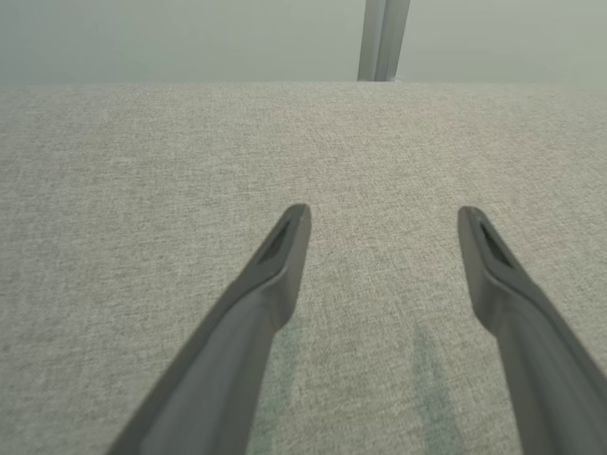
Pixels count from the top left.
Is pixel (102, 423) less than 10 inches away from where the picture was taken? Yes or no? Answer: Yes.
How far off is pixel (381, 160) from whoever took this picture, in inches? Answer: The camera is 8.2 inches from pixel (381, 160).
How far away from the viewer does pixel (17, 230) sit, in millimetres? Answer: The depth is 165 millimetres.
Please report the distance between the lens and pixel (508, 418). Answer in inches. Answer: Its depth is about 4.4 inches.
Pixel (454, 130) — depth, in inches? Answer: Estimated at 9.5 inches.
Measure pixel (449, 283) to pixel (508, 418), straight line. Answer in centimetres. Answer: They're about 5.2 centimetres apart.
